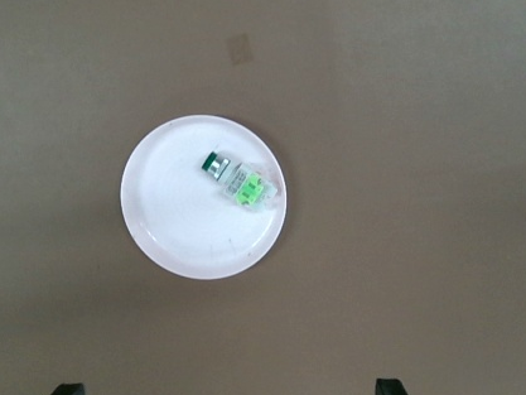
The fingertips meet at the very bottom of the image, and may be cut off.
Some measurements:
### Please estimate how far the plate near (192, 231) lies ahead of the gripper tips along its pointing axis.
The gripper's remaining advance to be level with the plate near (192, 231) is 15.9 in.

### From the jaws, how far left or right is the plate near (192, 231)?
The off-center distance of the plate near (192, 231) from the gripper centerline is 2.9 in left.

